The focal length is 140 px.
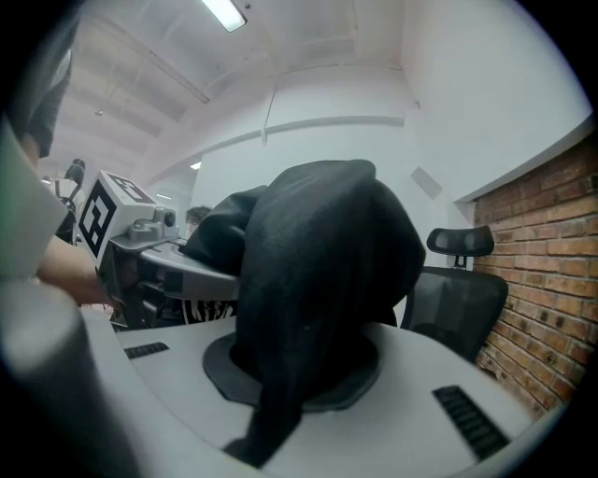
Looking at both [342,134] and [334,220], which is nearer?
[334,220]

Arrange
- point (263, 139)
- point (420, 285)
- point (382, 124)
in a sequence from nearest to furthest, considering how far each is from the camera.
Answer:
point (420, 285) < point (382, 124) < point (263, 139)

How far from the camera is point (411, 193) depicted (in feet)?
2.68

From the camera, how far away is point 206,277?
0.09m

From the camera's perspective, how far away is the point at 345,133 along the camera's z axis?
98.8cm

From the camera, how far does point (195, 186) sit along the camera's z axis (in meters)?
1.47

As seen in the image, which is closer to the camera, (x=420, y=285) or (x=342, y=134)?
(x=420, y=285)

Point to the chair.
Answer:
[457, 300]

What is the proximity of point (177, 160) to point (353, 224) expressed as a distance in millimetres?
2668

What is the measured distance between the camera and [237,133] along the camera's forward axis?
4.093ft

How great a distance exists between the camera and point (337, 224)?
0.213 feet

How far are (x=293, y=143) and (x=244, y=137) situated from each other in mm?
592

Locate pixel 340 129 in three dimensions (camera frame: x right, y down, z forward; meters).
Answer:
(0.347, -0.917, 1.001)

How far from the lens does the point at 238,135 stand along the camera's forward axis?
1.24 metres

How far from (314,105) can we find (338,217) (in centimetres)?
153.0

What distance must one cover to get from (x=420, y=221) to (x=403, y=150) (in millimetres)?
567

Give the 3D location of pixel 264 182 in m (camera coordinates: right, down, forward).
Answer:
(-0.299, -0.477, 1.161)

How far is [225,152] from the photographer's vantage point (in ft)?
4.47
